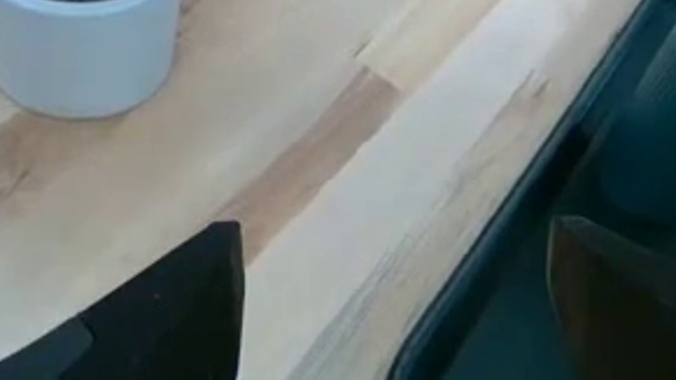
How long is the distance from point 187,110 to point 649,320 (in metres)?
0.319

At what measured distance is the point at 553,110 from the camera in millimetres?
437

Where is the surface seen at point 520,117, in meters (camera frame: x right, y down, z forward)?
(0.103, -0.042, 0.427)

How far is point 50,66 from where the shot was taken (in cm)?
32.3

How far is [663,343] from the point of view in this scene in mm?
78

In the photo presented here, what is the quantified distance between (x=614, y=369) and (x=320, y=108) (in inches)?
12.48

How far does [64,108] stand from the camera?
34.8 centimetres

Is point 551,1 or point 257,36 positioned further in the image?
point 551,1

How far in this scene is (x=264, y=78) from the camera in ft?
1.308

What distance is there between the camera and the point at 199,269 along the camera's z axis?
8.7 cm

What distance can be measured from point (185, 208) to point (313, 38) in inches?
5.19

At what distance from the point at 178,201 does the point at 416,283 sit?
0.116m

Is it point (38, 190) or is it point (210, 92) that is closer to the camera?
point (38, 190)

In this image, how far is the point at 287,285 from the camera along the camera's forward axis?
0.340 meters

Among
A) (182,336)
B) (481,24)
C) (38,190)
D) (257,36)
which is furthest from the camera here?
(481,24)

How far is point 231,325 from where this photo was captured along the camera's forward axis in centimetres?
9.8

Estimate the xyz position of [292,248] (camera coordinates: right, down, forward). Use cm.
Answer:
(-2.1, 2.6, 35.0)

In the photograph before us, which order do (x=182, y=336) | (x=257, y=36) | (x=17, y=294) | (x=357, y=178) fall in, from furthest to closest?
(x=257, y=36) → (x=357, y=178) → (x=17, y=294) → (x=182, y=336)

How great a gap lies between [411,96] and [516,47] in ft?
0.287

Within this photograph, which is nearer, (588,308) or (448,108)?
(588,308)

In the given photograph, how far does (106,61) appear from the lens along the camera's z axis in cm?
32.6

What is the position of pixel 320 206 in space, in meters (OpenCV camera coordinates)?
(-0.009, 0.007, 0.366)

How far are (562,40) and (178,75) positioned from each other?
9.58 inches
